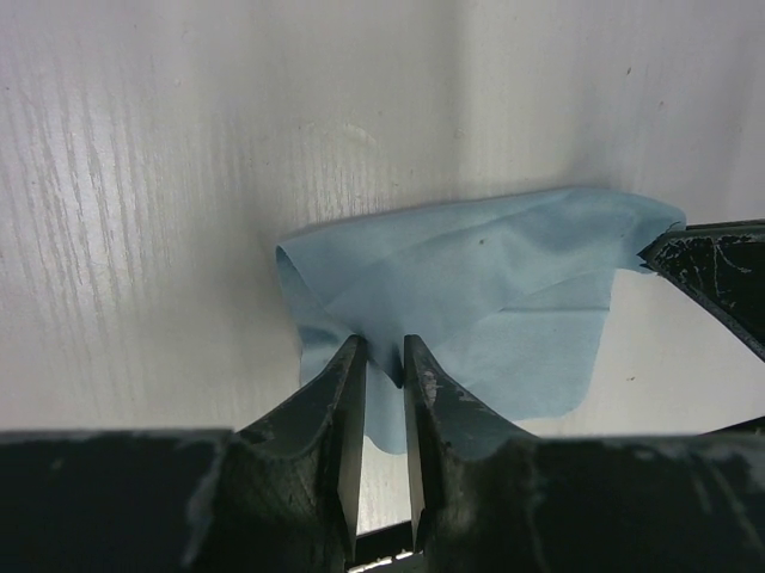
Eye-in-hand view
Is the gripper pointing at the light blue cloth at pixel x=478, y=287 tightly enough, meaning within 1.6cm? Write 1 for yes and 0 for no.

0

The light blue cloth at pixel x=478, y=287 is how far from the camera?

~16cm.

